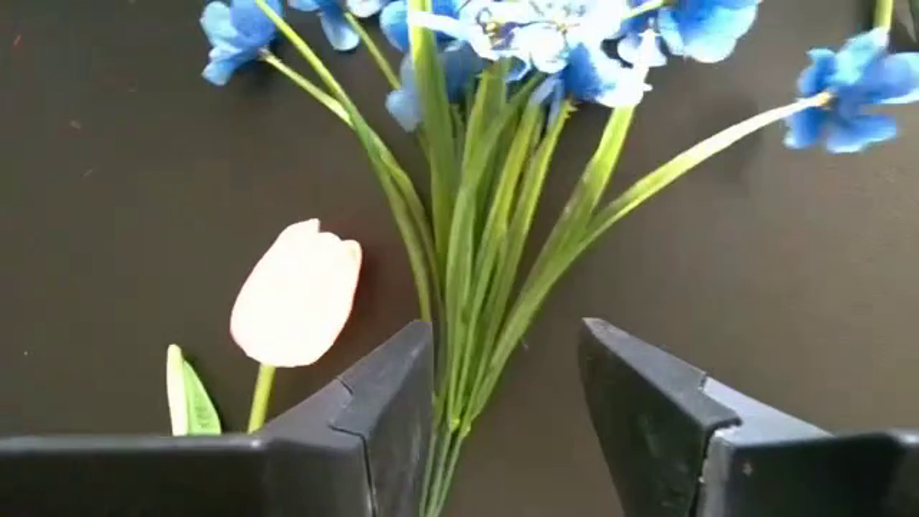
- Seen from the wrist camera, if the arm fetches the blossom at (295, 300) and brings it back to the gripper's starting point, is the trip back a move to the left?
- no
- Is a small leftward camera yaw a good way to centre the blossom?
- yes
